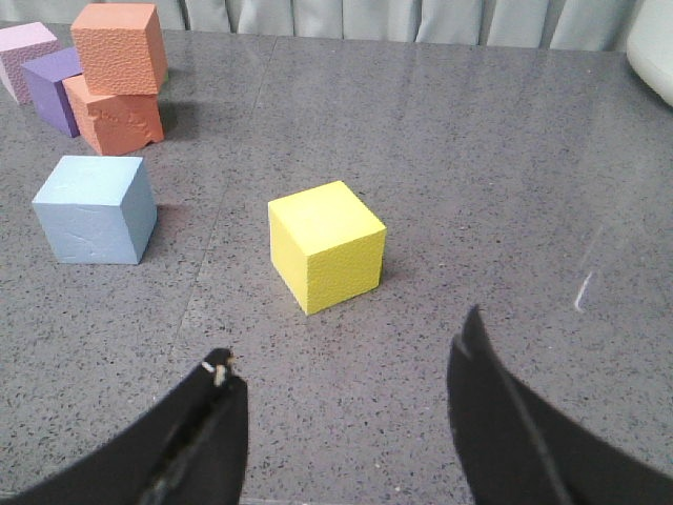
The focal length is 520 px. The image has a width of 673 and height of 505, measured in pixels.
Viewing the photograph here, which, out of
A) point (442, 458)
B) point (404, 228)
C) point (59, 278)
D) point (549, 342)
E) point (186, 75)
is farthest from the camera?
point (186, 75)

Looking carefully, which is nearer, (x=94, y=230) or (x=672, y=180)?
(x=94, y=230)

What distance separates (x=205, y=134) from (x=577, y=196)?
0.369m

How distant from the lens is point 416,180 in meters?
0.490

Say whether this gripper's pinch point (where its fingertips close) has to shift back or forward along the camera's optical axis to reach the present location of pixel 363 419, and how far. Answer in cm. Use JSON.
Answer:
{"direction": "forward", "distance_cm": 19.3}

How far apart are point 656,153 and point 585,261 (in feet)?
0.684

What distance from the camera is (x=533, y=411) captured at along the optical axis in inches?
3.24

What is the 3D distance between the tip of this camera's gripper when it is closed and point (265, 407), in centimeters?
21.3

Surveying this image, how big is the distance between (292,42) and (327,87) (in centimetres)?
14.0

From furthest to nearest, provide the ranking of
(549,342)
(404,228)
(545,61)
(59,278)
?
1. (545,61)
2. (404,228)
3. (59,278)
4. (549,342)

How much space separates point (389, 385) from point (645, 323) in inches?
7.62

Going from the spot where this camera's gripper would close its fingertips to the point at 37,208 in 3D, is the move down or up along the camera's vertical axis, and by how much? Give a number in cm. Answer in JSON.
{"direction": "up", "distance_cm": 5.4}

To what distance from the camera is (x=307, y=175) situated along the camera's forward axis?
492 mm

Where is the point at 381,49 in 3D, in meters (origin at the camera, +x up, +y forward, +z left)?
(0.260, 0.711, -0.065)

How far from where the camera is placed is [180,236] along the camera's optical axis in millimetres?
424

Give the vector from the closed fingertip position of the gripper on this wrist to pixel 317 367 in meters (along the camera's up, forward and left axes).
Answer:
(-0.050, 0.218, 0.013)

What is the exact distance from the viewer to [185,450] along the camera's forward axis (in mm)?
78

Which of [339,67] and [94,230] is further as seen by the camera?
[339,67]

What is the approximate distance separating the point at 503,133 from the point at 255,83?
11.57 inches

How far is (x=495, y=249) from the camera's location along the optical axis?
42.3 cm

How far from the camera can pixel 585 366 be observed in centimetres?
34.2

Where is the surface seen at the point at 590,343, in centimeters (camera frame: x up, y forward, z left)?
(-7.0, 35.5, -17.5)

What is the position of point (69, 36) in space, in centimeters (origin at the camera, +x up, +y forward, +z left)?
(27.7, 71.0, 35.8)

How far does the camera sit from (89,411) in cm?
30.8

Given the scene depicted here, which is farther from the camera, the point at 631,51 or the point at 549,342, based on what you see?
the point at 631,51

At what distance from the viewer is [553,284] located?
0.396m

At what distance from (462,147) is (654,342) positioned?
0.257m
